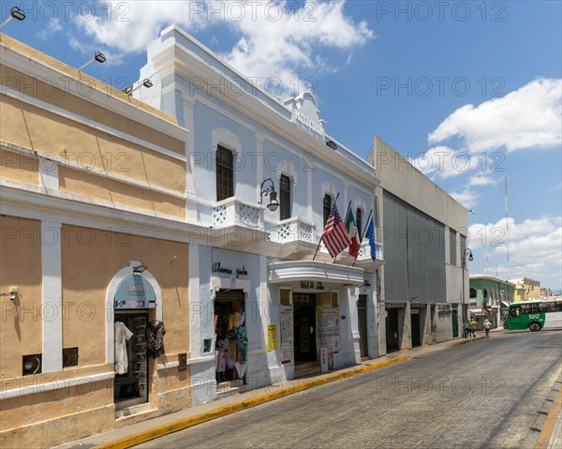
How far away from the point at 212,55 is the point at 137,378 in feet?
29.4

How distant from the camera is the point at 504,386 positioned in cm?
1395

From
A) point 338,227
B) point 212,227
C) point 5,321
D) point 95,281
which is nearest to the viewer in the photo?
point 5,321

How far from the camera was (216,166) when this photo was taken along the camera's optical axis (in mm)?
14555

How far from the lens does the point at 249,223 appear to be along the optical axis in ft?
47.0

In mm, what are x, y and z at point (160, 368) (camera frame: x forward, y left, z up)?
(11797, 2804, -3360)

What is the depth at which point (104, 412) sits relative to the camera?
33.6 feet

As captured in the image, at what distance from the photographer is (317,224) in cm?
1964

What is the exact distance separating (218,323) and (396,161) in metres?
18.6

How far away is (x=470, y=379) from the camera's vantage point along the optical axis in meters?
15.6

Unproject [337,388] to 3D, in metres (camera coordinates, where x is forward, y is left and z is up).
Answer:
(15.23, -1.70, -4.93)

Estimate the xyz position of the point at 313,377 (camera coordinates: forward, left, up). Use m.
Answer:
(17.09, -1.09, -5.15)

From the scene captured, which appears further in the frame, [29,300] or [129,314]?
[129,314]

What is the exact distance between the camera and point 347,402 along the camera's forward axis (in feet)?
41.2

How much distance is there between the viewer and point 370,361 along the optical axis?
2206cm

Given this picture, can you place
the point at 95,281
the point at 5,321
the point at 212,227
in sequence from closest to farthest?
1. the point at 5,321
2. the point at 95,281
3. the point at 212,227

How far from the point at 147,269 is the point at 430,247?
1063 inches

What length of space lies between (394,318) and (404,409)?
60.1ft

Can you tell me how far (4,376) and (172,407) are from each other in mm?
4323

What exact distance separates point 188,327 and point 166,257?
1931 millimetres

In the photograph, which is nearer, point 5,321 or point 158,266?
point 5,321

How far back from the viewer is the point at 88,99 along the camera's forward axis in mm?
10766
